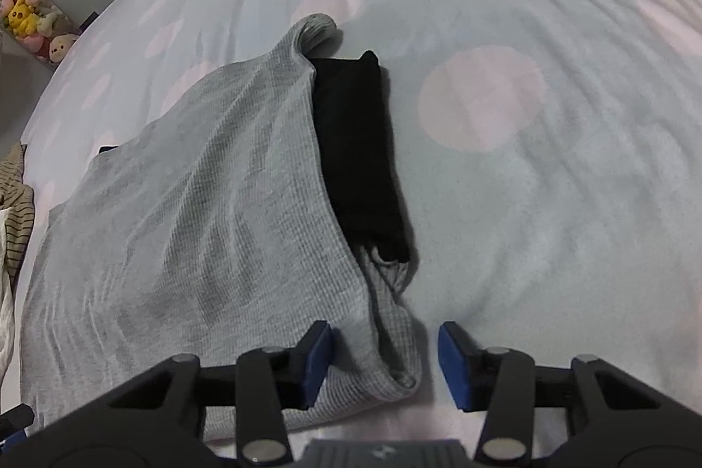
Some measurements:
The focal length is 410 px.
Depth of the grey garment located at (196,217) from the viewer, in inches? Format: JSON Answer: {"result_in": 8.3}
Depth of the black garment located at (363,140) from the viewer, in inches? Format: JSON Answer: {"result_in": 7.5}
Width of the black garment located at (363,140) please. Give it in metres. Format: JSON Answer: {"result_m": 0.033}
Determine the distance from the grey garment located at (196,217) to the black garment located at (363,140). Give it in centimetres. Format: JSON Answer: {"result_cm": 10.2}
